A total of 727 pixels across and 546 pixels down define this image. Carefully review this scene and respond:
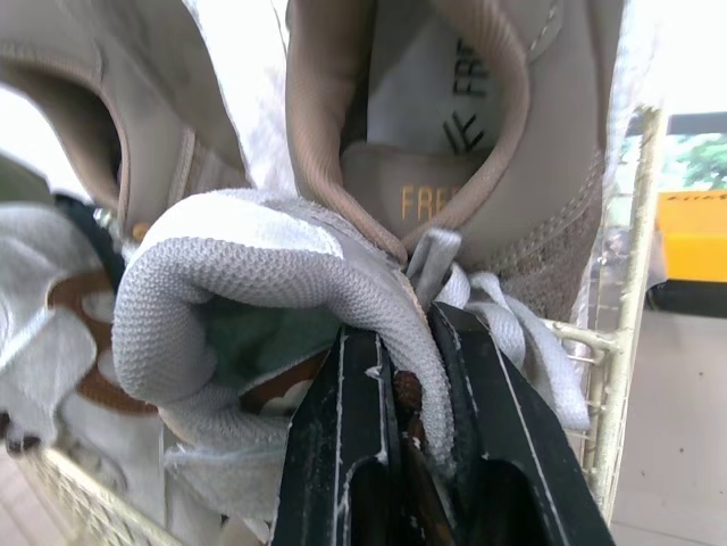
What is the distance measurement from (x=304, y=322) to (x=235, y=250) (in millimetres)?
29

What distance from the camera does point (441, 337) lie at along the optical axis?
0.270 feet

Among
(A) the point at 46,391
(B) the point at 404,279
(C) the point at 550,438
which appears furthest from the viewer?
(A) the point at 46,391

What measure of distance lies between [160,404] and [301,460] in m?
0.03

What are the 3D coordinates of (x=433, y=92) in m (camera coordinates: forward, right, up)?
(0.125, 0.020, 0.051)

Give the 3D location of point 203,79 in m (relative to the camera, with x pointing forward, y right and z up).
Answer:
(0.186, -0.066, 0.081)

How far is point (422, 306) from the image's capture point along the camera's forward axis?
0.10 meters

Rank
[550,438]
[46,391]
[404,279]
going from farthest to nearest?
[46,391], [404,279], [550,438]

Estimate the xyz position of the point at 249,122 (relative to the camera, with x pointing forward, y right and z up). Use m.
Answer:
(0.201, -0.051, 0.069)

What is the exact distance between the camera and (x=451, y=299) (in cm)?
10.1

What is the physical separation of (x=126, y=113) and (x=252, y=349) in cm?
12.2

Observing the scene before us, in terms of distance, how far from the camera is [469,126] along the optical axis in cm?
12.8

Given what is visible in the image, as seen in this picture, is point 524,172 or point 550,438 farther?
point 524,172

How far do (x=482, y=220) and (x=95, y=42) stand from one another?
0.15 meters

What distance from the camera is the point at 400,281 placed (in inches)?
3.62

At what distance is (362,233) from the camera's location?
0.351ft

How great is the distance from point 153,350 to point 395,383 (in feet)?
0.13

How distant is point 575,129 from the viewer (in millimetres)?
101

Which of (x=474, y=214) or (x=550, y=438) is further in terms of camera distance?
(x=474, y=214)

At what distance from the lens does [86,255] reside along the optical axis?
0.17m

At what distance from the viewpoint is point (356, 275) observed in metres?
0.07

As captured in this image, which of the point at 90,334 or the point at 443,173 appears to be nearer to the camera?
the point at 443,173

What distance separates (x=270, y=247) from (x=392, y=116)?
80mm
